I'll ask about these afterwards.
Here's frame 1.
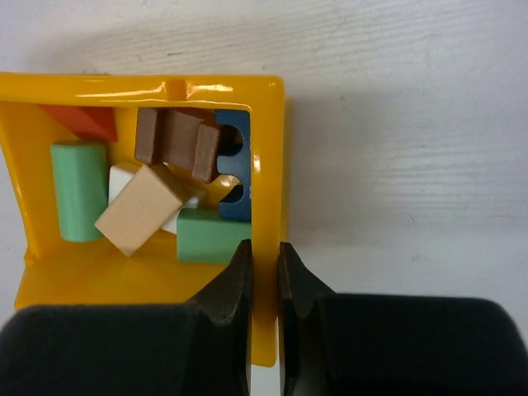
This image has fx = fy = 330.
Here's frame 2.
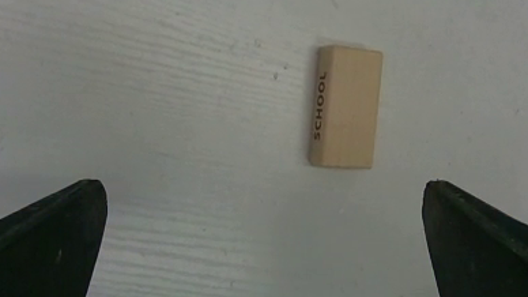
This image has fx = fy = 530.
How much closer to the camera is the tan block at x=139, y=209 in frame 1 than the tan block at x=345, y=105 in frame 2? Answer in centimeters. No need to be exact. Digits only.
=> 7
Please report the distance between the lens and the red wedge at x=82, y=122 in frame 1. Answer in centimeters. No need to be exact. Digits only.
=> 18
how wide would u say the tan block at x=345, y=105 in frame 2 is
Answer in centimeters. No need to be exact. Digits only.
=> 3
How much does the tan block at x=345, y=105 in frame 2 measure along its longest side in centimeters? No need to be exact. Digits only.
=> 6
